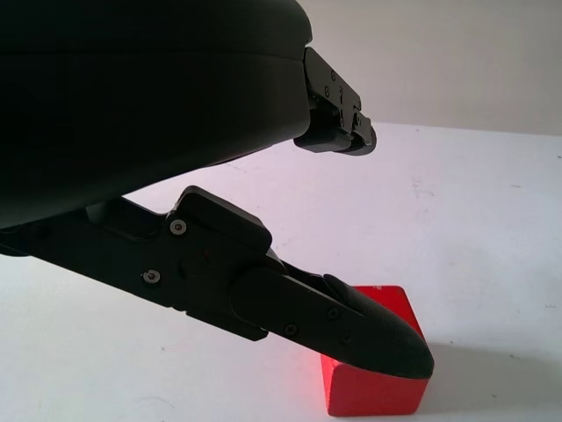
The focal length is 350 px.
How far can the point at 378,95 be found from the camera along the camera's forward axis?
441 mm

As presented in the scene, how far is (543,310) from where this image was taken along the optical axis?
22.2 cm

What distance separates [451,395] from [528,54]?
38.7 centimetres

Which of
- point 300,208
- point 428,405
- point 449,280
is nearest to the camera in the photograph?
point 428,405

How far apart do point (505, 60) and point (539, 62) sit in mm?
37

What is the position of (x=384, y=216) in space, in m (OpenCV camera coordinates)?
(0.093, 0.008, 0.311)

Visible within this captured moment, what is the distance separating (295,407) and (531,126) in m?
0.438

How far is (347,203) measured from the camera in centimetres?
32.5

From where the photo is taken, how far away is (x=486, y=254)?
26.7 centimetres

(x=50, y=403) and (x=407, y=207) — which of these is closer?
(x=50, y=403)

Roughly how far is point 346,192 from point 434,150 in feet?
0.475

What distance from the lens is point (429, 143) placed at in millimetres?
419

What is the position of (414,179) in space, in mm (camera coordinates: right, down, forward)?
(140, -30, 362)

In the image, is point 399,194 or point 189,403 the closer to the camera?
point 189,403

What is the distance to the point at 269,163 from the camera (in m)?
0.383

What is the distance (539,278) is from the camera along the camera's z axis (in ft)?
0.804

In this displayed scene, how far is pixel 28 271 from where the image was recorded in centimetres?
25.6
